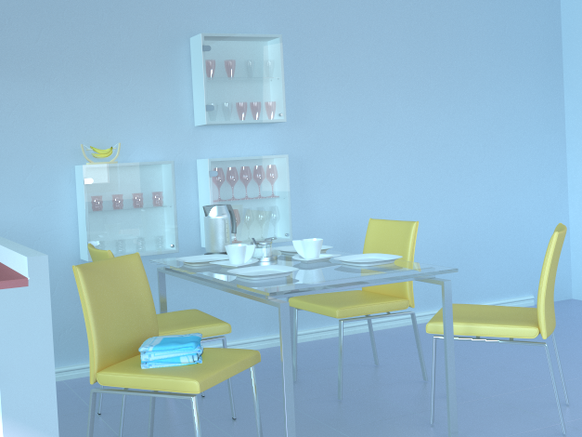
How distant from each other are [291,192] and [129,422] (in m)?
1.68

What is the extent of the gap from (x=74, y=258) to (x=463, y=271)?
2.37 meters

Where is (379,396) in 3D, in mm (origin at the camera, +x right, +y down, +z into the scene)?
(362, 733, 3460)

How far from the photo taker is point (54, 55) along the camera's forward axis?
3833mm

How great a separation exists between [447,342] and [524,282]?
257cm

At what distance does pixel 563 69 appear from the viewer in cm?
536

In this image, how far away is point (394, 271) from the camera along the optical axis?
2872 mm

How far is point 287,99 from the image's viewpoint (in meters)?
4.43

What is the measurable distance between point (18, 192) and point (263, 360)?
1.46m

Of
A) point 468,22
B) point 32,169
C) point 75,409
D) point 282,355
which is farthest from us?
point 468,22

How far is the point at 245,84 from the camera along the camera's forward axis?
13.6ft

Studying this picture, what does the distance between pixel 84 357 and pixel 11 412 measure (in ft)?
6.90

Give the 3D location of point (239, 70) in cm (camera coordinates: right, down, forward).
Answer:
(-26, -75, 412)

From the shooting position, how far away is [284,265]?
125 inches

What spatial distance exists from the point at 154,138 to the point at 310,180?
3.03ft

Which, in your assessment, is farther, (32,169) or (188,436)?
(32,169)

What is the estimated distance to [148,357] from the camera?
8.34 ft

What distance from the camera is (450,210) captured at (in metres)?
4.98

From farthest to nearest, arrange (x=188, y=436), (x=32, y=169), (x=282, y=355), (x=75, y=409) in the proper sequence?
(x=32, y=169) → (x=75, y=409) → (x=188, y=436) → (x=282, y=355)

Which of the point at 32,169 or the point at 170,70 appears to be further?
the point at 170,70

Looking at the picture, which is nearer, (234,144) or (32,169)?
(32,169)

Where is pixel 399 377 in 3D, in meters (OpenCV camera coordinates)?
(0.48, 0.71, 3.75)

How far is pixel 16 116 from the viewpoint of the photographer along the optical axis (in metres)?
3.76
